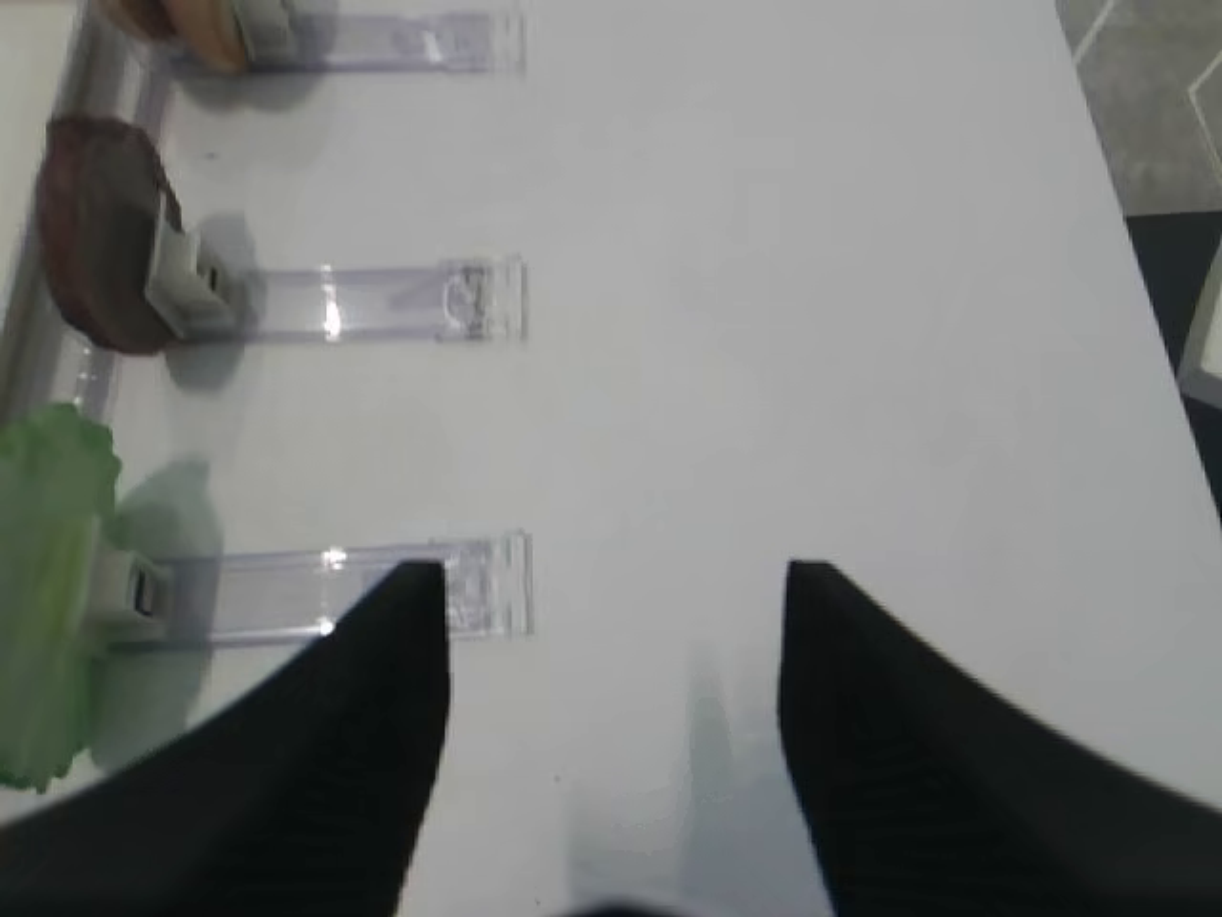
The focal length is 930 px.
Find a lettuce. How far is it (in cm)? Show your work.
Position in the image: (42, 575)
Opposite edges: (63, 404), (63, 774)
Apparent size = 774 − 404 = 370 px
True size ≈ 11.5 cm
Depth = focal length × true size / apparent size = 930 × 11.5 / 370 = 28.9 cm
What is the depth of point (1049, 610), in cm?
35.4
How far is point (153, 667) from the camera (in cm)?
33.0
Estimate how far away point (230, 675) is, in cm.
33.0
